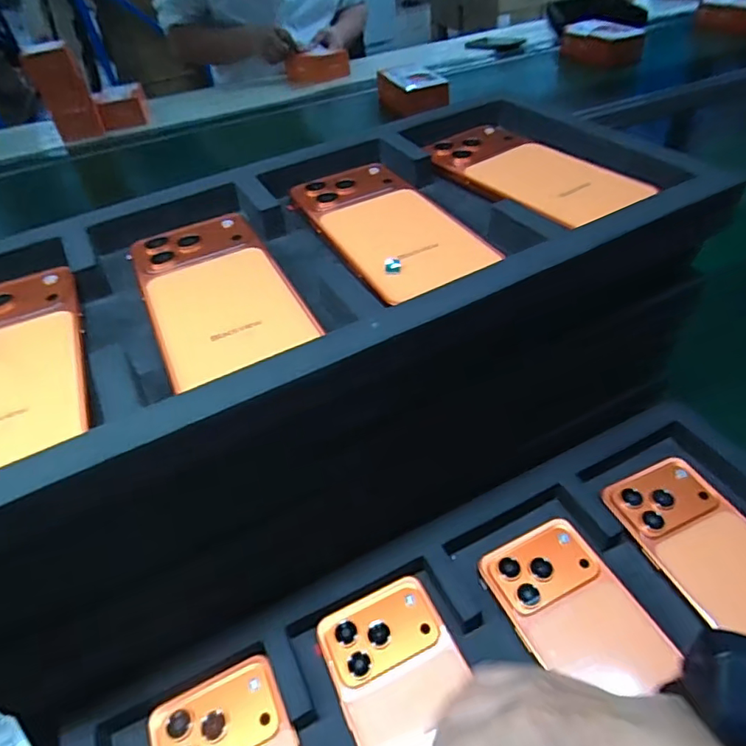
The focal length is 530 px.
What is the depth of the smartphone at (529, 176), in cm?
37.1
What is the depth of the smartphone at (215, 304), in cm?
29.7
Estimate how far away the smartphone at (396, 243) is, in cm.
33.0
